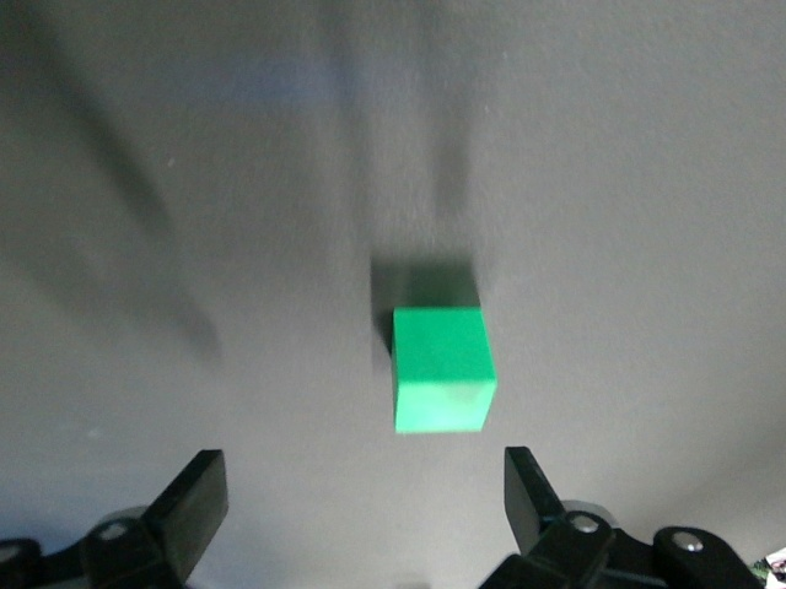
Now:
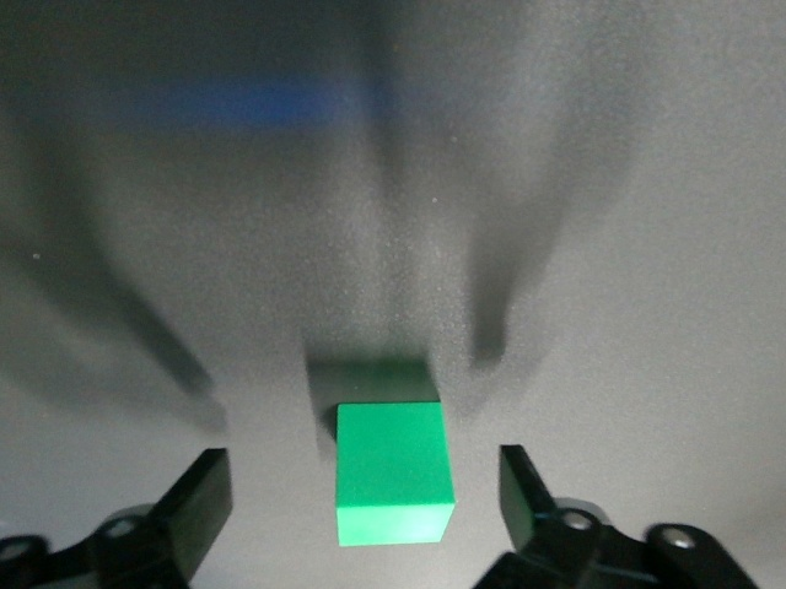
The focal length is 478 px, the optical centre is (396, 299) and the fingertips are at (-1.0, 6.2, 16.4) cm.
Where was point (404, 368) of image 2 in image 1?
[451, 274]
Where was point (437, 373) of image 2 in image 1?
[479, 277]
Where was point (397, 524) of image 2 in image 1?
[449, 406]
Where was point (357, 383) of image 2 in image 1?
[411, 288]
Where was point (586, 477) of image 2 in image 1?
[605, 394]
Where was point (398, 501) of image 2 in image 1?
[449, 378]
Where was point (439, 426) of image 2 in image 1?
[480, 325]
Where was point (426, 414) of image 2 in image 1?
[469, 315]
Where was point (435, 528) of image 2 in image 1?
[479, 412]
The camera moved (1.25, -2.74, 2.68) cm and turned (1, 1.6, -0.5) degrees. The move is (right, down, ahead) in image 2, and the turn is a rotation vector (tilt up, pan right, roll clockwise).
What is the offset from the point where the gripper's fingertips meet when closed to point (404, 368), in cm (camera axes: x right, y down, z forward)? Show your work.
Match in image 1: (451, 274)
Lens distortion: small
Without the rotation = (451, 274) rotated by (-1, -1.6, 0.5) degrees = (438, 283)
Disparity in y = 283 - 368 = -85 px
Pixels from centre = 283 - 299 = -16 px
Depth = (focal length * move down - pixels from centre * move ahead) / disparity = (478 * (-2.74) - (-16) * 2.68) / (-85) = (-1309.72 - (-42.88)) / (-85) = -1266.84 / (-85) = 14.9 cm
Right of the camera = (x - centre x) * depth / focal length = (404 - 396) * 14.9 / 478 = 0.2 cm
Down from the camera = (y - centre y) * depth / focal length = (368 - 299) * 14.9 / 478 = 2.2 cm
From the fingertips = (right, down, depth) - fingertips = (0.2, 2.2, 14.9) - (-1.0, 6.2, 16.4) = (1.2, -4.0, -1.5) cm
Would closing now pinch that exact spot? no
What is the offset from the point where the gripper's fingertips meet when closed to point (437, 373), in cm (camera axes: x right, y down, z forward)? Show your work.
Match in image 1: (479, 277)
Lens distortion: small
Without the rotation = (479, 277) rotated by (-1, -1.6, 0.5) degrees = (465, 286)
Disparity in y = 286 - 373 = -87 px
Pixels from centre = 286 - 299 = -13 px
Depth = (focal length * move down - pixels from centre * move ahead) / disparity = (478 * (-2.74) - (-13) * 2.68) / (-87) = (-1309.72 - (-34.84)) / (-87) = -1274.88 / (-87) = 14.7 cm
Right of the camera = (x - centre x) * depth / focal length = (437 - 396) * 14.7 / 478 = 1.3 cm
Down from the camera = (y - centre y) * depth / focal length = (373 - 299) * 14.7 / 478 = 2.3 cm
From the fingertips = (right, down, depth) - fingertips = (1.3, 2.3, 14.7) - (-1.0, 6.2, 16.4) = (2.3, -3.9, -1.7) cm
Would closing now pinch that exact spot? no
